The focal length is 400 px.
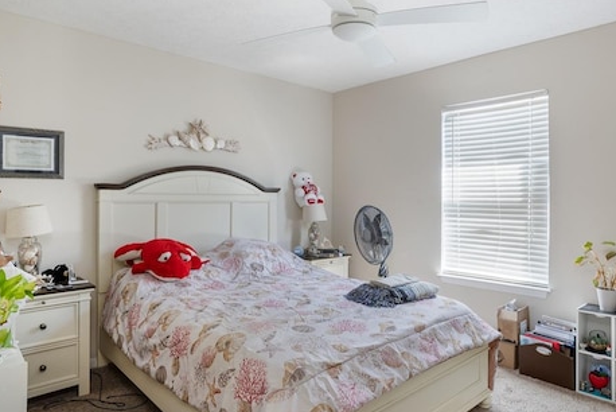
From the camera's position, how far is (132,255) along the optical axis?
317 cm

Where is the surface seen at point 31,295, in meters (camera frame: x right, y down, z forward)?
(-1.06, 0.34, 1.60)

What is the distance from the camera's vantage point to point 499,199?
11.2 feet

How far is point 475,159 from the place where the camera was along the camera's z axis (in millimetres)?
3569

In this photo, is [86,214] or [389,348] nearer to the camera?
[389,348]

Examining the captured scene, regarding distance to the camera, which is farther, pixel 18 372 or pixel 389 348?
pixel 389 348

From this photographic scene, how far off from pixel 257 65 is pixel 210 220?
1538mm

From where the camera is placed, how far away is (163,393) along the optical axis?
89.6 inches

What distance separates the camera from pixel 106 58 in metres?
3.22

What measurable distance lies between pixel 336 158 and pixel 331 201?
520 millimetres

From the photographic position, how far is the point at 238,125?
13.2ft

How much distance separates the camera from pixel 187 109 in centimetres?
366

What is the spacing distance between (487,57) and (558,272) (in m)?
1.88

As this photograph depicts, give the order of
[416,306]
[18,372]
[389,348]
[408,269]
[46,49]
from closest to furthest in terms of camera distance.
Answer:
[18,372] → [389,348] → [416,306] → [46,49] → [408,269]

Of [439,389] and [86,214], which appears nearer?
[439,389]

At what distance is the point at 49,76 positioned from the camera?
9.74ft

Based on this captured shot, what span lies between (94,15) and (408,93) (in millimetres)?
2799

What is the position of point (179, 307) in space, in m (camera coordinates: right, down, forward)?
(-0.74, 0.58, 2.38)

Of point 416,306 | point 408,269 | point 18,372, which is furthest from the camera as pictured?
point 408,269

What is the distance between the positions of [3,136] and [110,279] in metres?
1.23

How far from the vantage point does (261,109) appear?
419 centimetres

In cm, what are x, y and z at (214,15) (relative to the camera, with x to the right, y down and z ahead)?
(-65, -132, 279)

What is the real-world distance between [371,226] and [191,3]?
1921 millimetres
